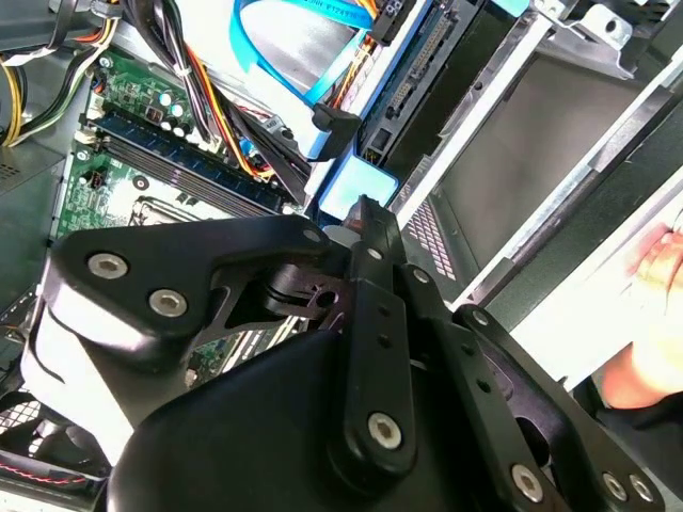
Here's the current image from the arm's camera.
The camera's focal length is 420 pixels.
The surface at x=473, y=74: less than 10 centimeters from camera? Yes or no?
No.
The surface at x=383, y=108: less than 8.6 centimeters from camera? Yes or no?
No.
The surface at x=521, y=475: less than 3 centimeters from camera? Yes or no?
No.
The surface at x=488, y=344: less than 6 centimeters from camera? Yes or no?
No.
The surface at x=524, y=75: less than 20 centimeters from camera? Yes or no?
No.
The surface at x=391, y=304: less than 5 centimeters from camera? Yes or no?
No.
